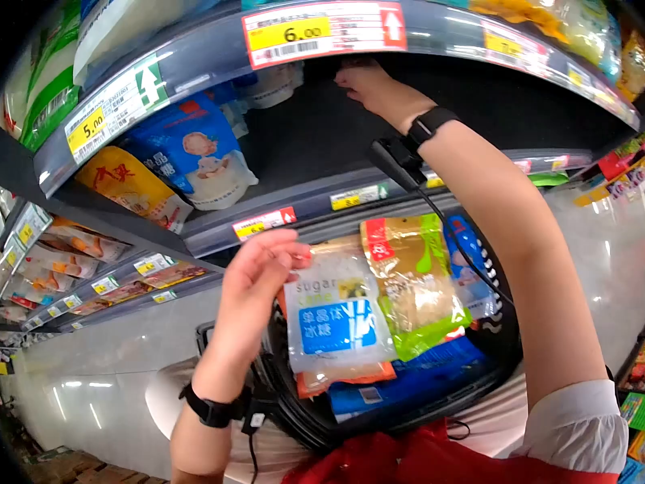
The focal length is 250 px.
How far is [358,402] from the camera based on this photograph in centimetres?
32.4

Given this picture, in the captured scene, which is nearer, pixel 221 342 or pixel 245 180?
pixel 221 342

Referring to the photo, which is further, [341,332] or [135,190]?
[341,332]

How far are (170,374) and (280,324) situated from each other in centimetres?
21.5

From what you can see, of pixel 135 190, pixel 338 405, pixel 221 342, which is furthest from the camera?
pixel 338 405

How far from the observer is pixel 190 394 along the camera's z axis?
0.619ft

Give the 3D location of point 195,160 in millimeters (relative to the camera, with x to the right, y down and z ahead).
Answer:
(-163, -106, 275)

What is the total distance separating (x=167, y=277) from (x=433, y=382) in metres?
0.701

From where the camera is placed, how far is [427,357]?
395 millimetres

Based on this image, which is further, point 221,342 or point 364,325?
point 364,325

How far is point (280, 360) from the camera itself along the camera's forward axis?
0.385 metres

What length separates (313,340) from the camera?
1.136 feet

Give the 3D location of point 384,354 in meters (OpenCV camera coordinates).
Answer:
(0.094, 0.173, 0.349)

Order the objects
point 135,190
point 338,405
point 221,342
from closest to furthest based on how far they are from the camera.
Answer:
point 221,342 → point 135,190 → point 338,405

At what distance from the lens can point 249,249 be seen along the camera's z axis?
227 mm

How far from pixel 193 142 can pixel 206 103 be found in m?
0.077

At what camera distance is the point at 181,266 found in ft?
1.910

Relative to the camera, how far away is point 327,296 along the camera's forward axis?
0.371 meters

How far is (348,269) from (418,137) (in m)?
0.233

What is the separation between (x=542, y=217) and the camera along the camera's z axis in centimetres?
14.1

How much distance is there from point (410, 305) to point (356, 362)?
123 millimetres

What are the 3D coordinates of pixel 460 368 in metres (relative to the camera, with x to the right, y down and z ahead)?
(0.247, 0.227, 0.355)

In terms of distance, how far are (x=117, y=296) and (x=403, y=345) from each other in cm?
84.0
